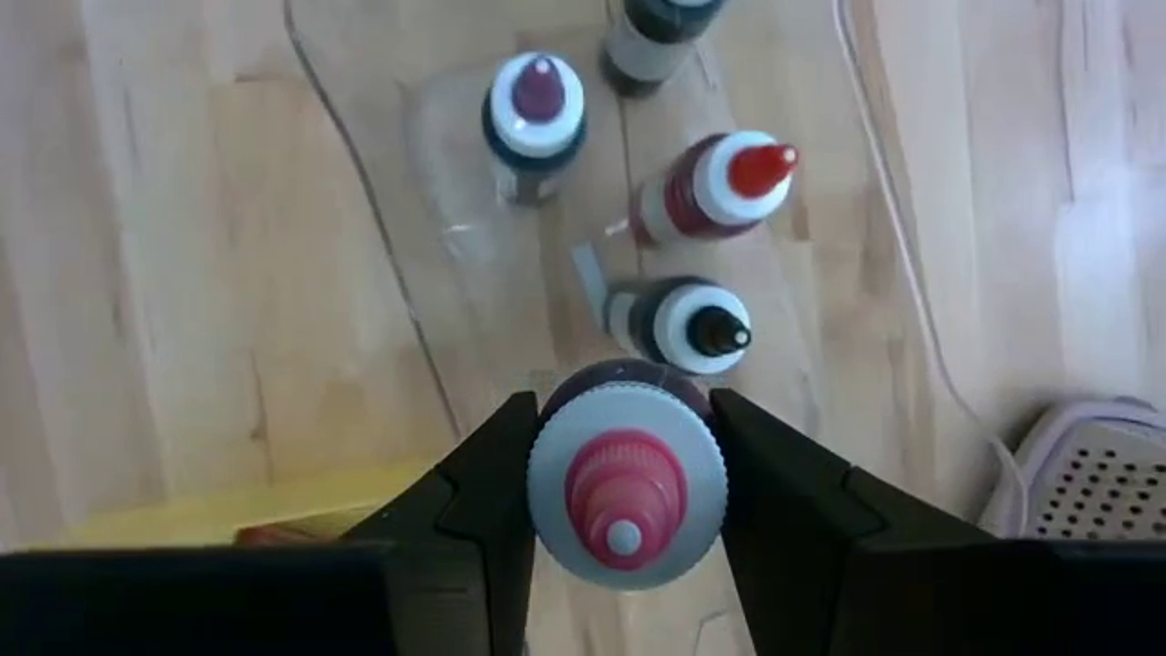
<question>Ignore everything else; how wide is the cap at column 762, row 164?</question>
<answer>About 1.8 centimetres.</answer>
